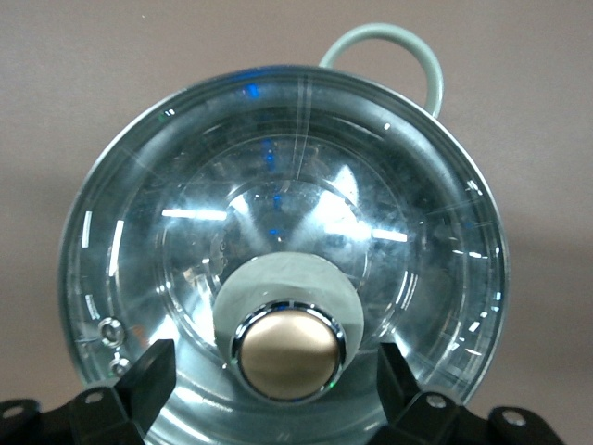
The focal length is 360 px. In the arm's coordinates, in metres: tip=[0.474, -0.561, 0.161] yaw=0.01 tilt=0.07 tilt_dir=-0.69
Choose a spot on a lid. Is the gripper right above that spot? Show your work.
Lid: at (258, 162)
Spot straight below the gripper: (276, 362)
Gap right in the picture ≈ -0.009 m
Gap up in the picture ≈ 0.093 m
Picture right, in the arm's axes = (cos(yaw), sin(yaw)) = (cos(0.01), sin(0.01)) = (1.000, 0.010)
Picture up, in the arm's axes = (-sin(yaw), cos(yaw)) = (-0.010, 1.000)
Move = gap right × picture right + gap up × picture up = -0.009 × (1.000, 0.010) + 0.093 × (-0.010, 1.000) = (-0.010, 0.093) m
Goal = tip + move = (0.474, -0.561) + (-0.010, 0.093) = (0.464, -0.468) m
Length of the move = √((-0.010)² + 0.093²) = 0.094 m
Lined up (within 0.02 m)? 0.094 ≥ 0.02, so no
